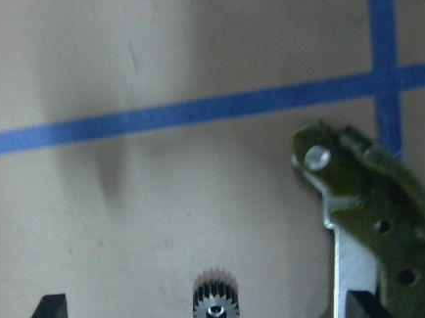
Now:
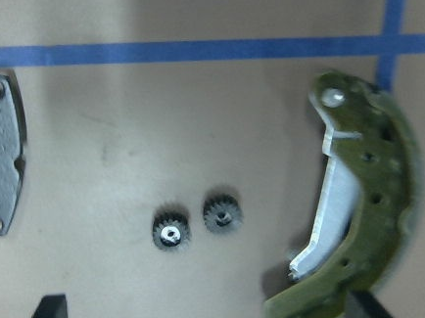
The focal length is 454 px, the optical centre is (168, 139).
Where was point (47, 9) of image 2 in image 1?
out of view
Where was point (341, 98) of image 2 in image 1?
[326, 157]
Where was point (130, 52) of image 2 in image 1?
[78, 130]
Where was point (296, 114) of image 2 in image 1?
[285, 179]
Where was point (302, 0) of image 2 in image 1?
[263, 45]
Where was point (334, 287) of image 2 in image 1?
out of view
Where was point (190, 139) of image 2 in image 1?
[163, 220]
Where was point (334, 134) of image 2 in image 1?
[330, 202]
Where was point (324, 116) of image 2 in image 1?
[314, 181]
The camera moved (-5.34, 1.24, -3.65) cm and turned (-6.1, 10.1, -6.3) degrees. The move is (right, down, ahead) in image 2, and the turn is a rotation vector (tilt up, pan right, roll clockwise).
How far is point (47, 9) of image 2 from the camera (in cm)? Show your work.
Same point in image 1: out of view, so can't triangulate
Depth by eye ≈ 21.4 cm
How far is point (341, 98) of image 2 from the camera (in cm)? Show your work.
Same point in image 1: (326, 157)
Lens distortion: small
Corrected for the turn = (326, 157) rotated by (6.1, -10.1, 6.3) degrees = (241, 121)
Parallax in x = 241 − 341 = -100 px
Pixels from centre = 241 − 168 = 73 px
Depth = (focal length × move right − pixels from centre × move ahead) ÷ parallax = (454 × (-5.34) − 73 × (-3.65)) ÷ (-100) = (-2424.36 − (-266.45)) ÷ (-100) = -2157.91 ÷ (-100) = 21.6 cm
